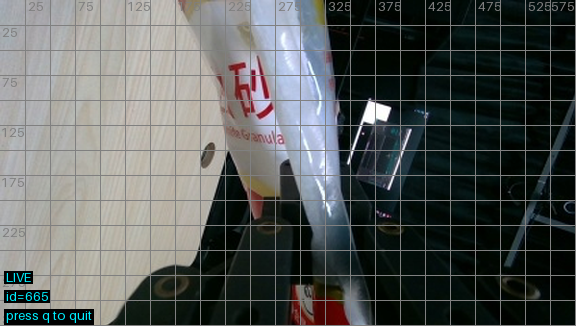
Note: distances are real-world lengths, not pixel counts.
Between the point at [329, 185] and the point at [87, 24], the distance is 27 cm.
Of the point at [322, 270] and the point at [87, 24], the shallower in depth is the point at [322, 270].
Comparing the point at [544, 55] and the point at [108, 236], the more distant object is the point at [544, 55].
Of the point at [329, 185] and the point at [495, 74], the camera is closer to the point at [329, 185].
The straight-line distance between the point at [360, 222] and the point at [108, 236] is 37 cm.
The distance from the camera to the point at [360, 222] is 8 cm.
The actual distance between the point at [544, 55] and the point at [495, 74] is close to 25 cm.
